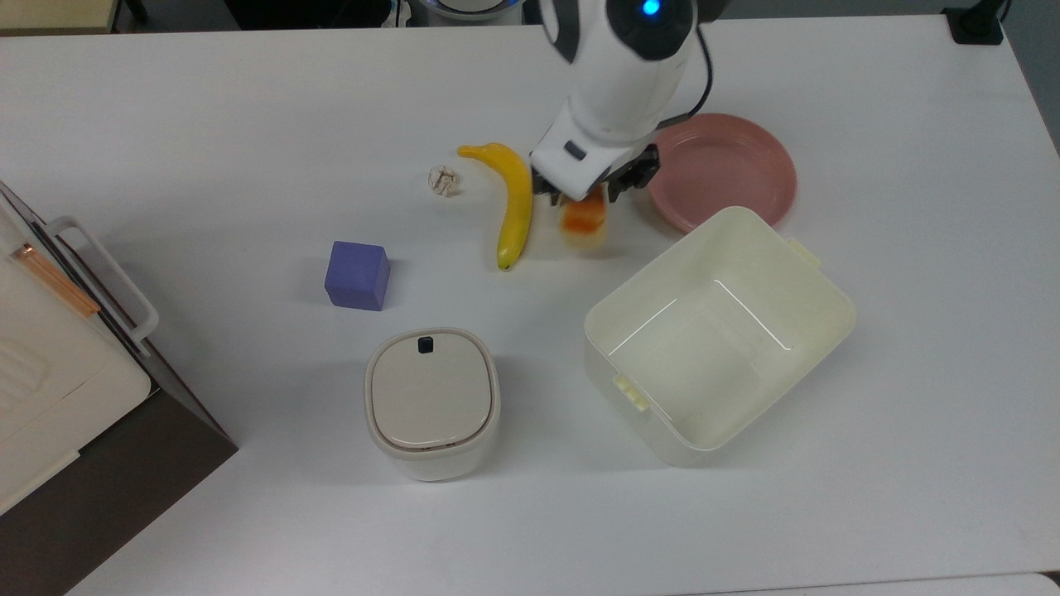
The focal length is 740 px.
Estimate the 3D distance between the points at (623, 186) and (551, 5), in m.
0.274
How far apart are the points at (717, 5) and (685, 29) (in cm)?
10.8
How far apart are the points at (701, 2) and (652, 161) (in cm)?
19.5
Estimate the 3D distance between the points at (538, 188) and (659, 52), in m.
0.292
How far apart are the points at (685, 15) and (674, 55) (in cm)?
3.0
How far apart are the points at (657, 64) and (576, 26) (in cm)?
8.5
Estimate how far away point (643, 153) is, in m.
0.799
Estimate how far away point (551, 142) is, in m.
0.680
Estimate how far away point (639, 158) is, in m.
0.797
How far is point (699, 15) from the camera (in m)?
0.650
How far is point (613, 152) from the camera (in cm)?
67.3
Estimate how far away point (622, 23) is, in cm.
54.9
